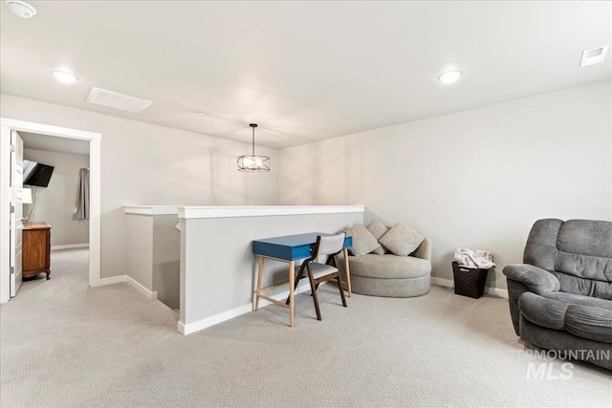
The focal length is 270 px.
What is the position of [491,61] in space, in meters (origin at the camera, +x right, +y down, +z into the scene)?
(1.65, -1.27, 2.42)

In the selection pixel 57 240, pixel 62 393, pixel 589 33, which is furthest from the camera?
pixel 57 240

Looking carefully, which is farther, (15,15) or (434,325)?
(434,325)

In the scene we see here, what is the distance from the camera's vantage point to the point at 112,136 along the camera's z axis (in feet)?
12.8

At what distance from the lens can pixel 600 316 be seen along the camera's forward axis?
180cm

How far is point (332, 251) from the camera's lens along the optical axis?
288 centimetres

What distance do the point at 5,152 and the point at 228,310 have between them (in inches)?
124

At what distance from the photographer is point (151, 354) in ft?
6.76

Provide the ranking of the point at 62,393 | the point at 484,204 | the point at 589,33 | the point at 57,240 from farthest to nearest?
the point at 57,240 → the point at 484,204 → the point at 589,33 → the point at 62,393

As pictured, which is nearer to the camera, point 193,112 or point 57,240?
point 193,112

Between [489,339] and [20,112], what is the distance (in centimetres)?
558

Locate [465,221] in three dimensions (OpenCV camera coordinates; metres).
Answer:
(2.17, 0.23, 3.71)

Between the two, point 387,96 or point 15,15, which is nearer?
point 15,15

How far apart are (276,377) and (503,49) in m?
3.06

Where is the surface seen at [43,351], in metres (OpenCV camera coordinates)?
(-2.02, 1.14, 2.10)

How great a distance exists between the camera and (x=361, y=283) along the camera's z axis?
350 centimetres

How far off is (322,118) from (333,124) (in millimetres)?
378

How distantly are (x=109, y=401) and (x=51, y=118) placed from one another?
362 cm

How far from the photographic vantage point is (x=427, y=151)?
13.2 ft

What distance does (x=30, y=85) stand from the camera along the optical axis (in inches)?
116

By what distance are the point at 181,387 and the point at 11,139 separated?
3.65 meters

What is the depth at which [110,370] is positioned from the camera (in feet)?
6.12

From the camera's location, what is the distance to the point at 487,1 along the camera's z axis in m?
1.71
